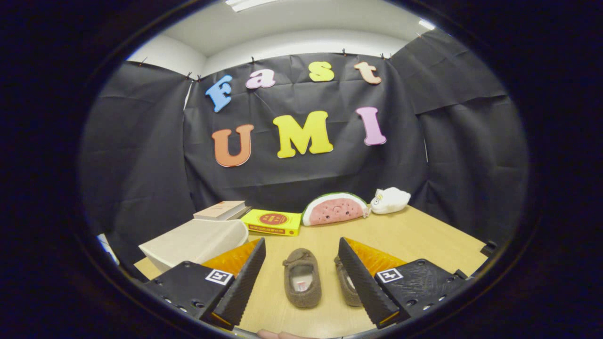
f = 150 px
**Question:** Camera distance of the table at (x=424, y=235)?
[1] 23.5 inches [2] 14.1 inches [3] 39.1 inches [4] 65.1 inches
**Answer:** [2]

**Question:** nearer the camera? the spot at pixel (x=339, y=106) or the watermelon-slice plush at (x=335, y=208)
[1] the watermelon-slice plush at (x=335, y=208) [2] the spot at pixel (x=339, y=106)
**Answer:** [1]

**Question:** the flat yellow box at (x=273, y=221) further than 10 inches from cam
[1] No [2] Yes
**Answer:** [2]

